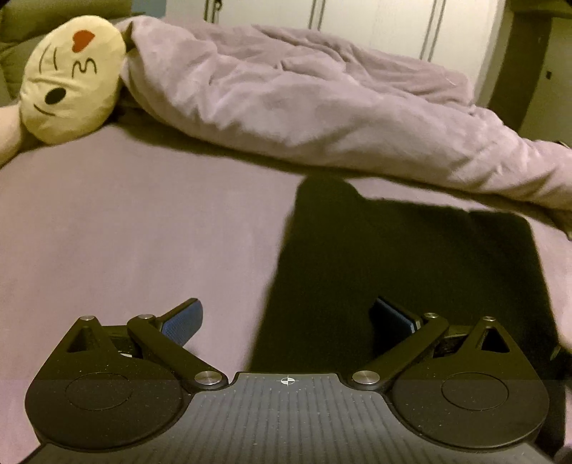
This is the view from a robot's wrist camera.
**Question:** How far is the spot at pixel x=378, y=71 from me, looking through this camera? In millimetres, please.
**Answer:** 735 millimetres

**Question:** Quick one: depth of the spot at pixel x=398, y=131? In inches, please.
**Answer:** 13.1 inches

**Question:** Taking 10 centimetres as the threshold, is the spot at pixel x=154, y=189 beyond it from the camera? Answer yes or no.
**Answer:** yes

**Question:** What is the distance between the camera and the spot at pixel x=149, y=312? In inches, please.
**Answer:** 7.1 inches

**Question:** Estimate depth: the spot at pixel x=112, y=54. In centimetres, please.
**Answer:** 36.0 centimetres

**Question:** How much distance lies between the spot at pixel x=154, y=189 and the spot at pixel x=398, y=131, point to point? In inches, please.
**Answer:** 13.3 inches

